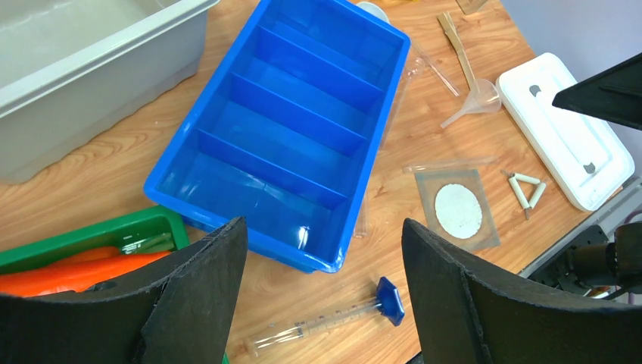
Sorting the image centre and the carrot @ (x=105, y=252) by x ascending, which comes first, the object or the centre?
The object.

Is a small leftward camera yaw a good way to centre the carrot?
Yes.

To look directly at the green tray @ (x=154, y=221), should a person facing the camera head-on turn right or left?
Right.

